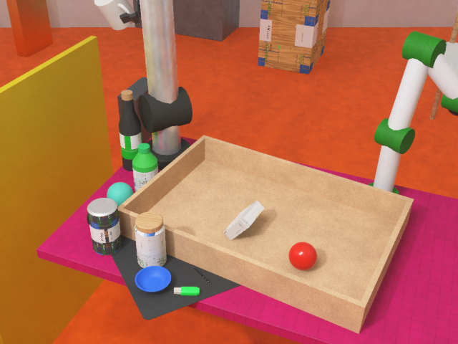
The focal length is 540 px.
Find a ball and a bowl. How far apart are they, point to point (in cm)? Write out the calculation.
Ball: at (119, 192), depth ≈ 135.8 cm
Bowl: at (152, 279), depth ≈ 118.8 cm
Difference across the image ≈ 21.1 cm
Depth difference = 135.8 - 118.8 = 17.0 cm
Total distance = √(difference across the image² + depth difference²) = √(21.1² + 17.0²) = 27.1 cm
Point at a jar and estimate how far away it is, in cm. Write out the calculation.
Location: (150, 239)
Edge pixels: (148, 211), (152, 265)
Size in pixels = √((152 - 148)² + (265 - 211)²) = 54 px
Physical size ≈ 12.0 cm
Depth = focal length × physical size / size in pixels = 540 × 12.0 / 54 = 120.0 cm
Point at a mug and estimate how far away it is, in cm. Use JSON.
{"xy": [114, 12], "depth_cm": 157.6}
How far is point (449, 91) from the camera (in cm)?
125.8
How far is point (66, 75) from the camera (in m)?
1.547
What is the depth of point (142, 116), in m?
1.523
